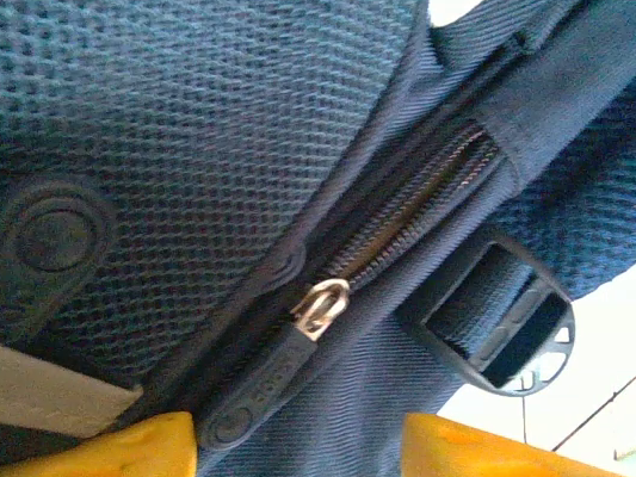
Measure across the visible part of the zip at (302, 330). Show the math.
Physical size ≈ 8.9 cm
Edge pixels: (200, 442), (484, 133)
Size in the image = √((484 - 200)² + (442 - 133)²) = 420 px
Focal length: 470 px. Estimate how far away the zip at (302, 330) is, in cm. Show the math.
Depth = focal length × physical size / size in the image = 470 × 8.9 / 420 = 10.0 cm
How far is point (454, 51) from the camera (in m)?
0.10
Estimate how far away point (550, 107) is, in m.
0.11
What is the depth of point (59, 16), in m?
0.06
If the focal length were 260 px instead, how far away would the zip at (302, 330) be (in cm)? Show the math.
Depth = focal length × physical size / size in the image = 260 × 8.9 / 420 = 5.5 cm
